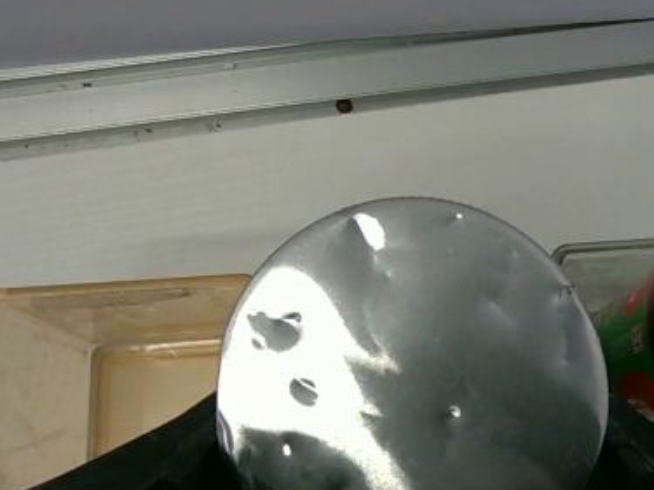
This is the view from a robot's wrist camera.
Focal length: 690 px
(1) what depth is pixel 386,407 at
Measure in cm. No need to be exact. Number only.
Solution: 9
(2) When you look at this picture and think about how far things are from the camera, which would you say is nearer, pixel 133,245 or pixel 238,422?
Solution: pixel 238,422
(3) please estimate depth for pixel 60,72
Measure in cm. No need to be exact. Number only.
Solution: 31
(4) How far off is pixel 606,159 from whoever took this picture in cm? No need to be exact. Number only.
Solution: 27
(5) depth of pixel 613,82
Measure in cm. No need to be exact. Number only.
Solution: 28
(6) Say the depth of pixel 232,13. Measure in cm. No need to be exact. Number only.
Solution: 29
